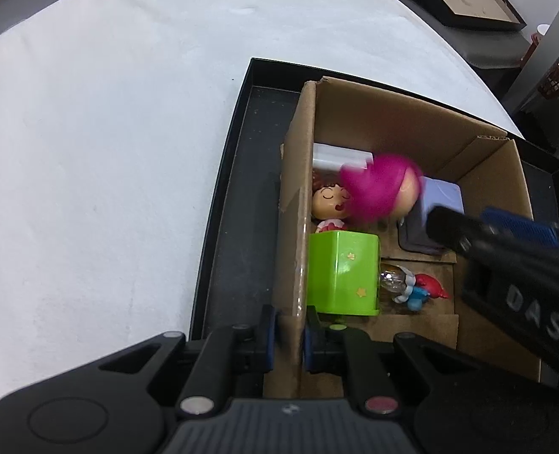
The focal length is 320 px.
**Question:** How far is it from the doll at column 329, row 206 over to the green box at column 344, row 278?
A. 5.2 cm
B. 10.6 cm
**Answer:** A

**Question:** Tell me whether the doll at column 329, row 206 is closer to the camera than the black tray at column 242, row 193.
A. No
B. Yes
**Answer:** B

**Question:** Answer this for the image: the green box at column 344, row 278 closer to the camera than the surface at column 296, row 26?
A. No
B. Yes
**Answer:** B

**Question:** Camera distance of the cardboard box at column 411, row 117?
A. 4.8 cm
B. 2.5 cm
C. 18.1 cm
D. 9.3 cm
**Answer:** C

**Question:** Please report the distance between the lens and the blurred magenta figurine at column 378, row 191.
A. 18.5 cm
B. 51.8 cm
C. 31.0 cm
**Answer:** A

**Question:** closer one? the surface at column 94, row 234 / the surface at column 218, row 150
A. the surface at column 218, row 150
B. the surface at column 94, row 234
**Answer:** B

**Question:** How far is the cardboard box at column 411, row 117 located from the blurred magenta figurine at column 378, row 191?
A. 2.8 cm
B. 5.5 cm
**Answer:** B

